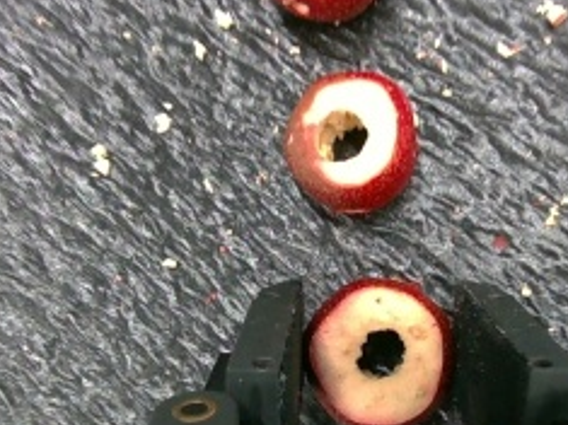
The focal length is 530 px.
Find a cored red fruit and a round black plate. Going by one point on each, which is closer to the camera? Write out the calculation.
Cored red fruit: pixel (380, 356), depth ≈ 8.6 cm
Round black plate: pixel (68, 177), depth ≈ 13.1 cm
Comparison: 8.6 < 13.1
Closer: cored red fruit
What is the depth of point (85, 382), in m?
0.125
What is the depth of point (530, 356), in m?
0.070
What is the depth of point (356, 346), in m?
0.084
